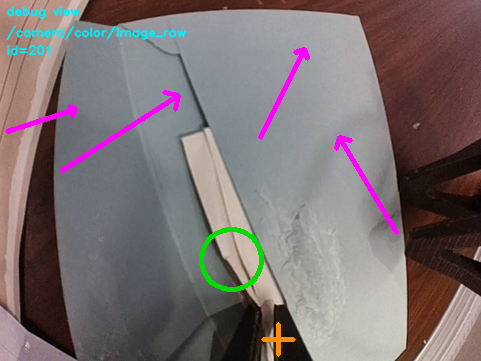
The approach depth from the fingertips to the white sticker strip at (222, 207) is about 1 centimetre.
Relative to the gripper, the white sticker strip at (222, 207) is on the left.
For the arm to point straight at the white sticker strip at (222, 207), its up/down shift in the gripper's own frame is 4 centimetres up.
